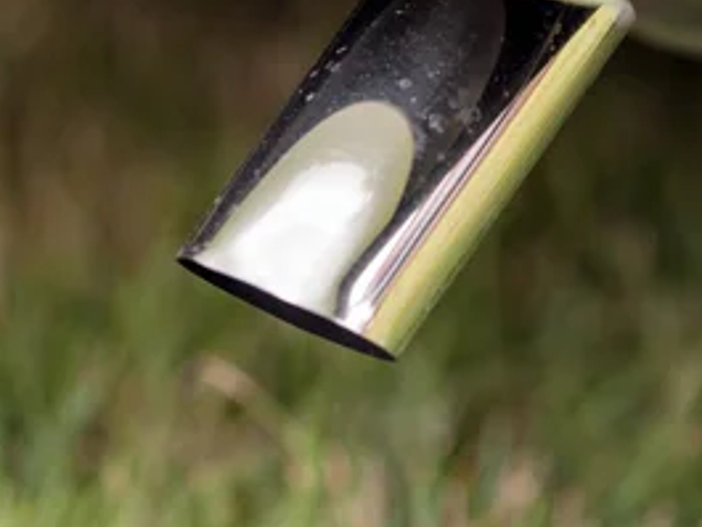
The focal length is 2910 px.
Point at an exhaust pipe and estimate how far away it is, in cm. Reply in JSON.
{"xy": [401, 154], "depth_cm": 84.6}
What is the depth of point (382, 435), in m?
1.12
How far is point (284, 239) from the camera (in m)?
0.84
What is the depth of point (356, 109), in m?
0.86
